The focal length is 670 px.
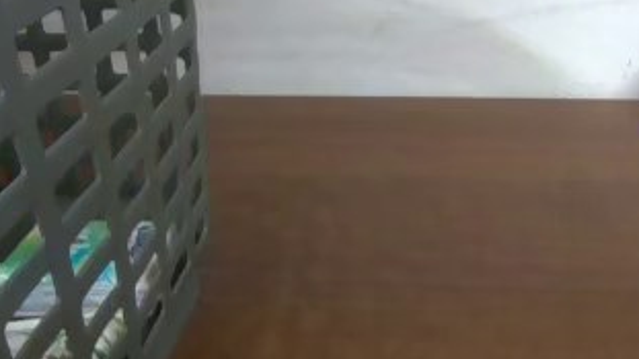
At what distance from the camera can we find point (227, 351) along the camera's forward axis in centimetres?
35.3

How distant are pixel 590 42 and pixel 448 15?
12.8 centimetres

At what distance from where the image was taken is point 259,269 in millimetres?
413

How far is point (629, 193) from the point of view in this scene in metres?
0.444

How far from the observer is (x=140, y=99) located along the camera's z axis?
0.268 m

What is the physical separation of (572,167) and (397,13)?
21.3 cm

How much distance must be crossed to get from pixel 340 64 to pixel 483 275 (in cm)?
30.4

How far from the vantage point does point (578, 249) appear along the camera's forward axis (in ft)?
1.301

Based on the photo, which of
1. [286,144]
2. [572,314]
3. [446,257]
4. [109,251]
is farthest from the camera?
[286,144]

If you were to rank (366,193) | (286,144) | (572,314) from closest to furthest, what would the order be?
1. (572,314)
2. (366,193)
3. (286,144)

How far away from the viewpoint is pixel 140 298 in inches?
11.74

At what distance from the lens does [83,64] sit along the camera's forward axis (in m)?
0.222

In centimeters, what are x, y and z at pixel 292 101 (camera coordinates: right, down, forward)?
(-2.2, -7.3, 63.4)

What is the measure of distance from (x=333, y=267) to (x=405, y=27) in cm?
27.9

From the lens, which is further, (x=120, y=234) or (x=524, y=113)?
(x=524, y=113)

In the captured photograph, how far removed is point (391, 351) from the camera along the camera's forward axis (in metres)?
0.340

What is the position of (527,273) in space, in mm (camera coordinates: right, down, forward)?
(123, 56, 382)

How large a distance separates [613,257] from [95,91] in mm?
306

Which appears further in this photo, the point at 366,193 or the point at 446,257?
the point at 366,193

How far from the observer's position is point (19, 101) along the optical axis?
7.55 inches

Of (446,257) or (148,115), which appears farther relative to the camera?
(446,257)

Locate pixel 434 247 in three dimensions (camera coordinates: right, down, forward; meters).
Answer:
(0.073, 0.043, 0.414)

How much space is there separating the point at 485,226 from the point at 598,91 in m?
0.245
